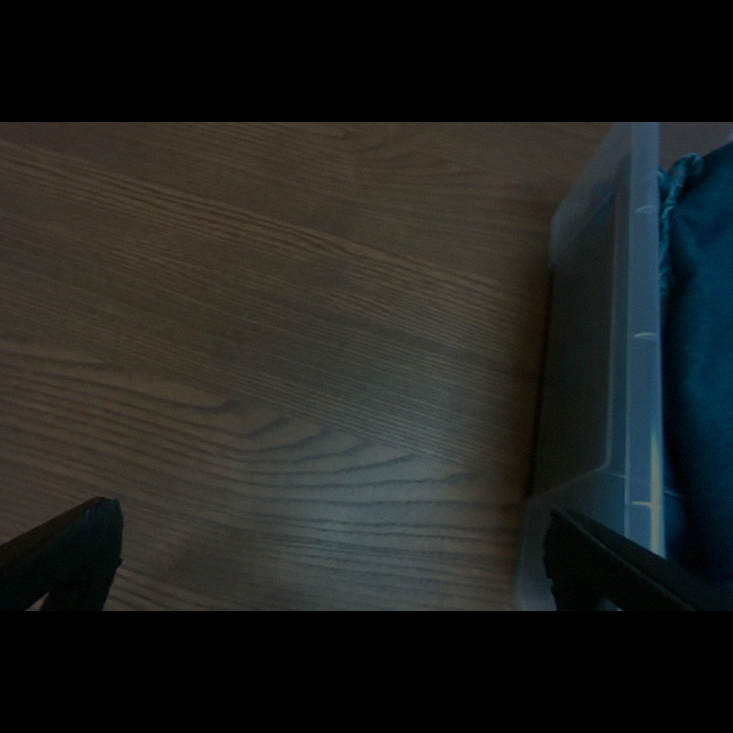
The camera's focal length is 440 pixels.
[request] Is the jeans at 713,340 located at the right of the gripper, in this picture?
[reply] yes
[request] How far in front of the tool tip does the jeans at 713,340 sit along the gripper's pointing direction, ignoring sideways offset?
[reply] Roughly 0.140 meters.
